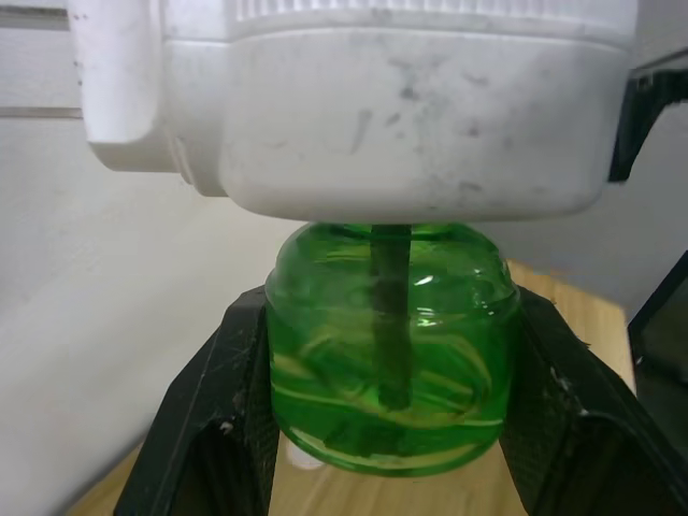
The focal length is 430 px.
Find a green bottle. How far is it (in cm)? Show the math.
Position in the image: (355, 368)
Endpoints: (270, 349), (512, 351)
Apparent span = √((512 - 270)² + (351 - 349)²) = 242 px
Actual span ≈ 3.8 cm
Distance = focal length · actual span / apparent span = 430 · 3.8 / 242 = 6.8 cm
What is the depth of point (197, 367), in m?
0.06
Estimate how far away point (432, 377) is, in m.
0.06
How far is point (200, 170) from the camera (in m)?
0.06
